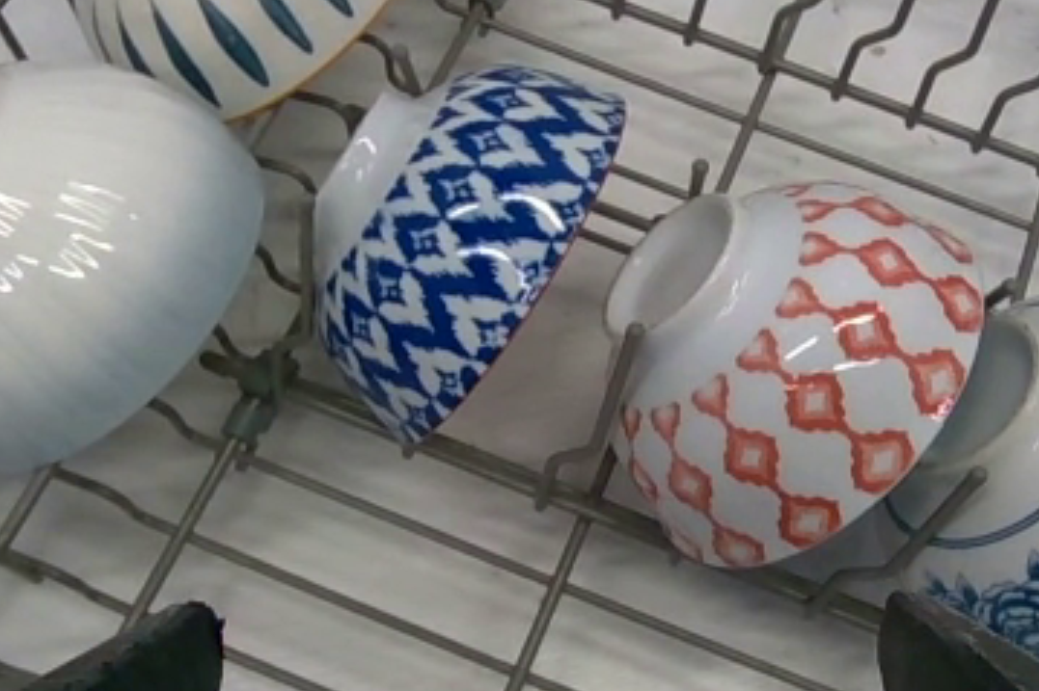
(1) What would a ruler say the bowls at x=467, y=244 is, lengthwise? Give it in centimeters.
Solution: 9.7 centimeters.
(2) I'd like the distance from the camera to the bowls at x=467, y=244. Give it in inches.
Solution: 10.8 inches.
